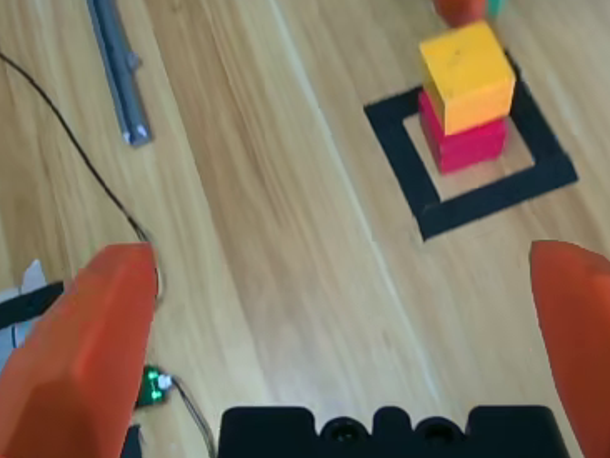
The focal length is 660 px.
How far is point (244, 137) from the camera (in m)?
0.442
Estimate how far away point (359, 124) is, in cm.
43.2
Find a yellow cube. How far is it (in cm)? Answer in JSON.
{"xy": [472, 74], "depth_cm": 34.2}
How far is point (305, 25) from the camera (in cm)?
46.2
